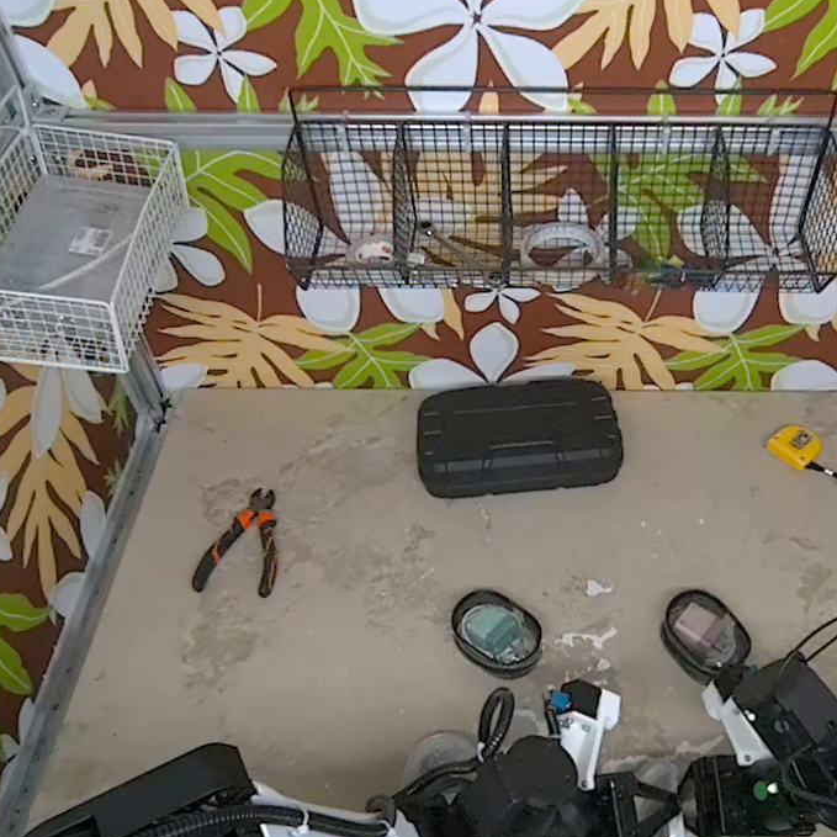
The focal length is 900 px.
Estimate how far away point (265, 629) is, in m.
1.014
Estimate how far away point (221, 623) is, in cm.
101.6
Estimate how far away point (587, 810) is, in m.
0.732
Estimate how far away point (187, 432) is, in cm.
120.6
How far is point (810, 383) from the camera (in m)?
1.259
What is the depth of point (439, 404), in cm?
115.4
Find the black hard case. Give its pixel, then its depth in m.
(524, 434), 1.120 m
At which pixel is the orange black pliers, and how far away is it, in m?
(261, 513), 1.094 m
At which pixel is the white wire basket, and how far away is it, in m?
(53, 243), 0.873 m
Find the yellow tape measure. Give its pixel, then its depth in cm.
(799, 446), 115.9 cm
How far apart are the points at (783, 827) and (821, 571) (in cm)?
40.3
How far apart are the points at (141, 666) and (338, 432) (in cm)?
38.5
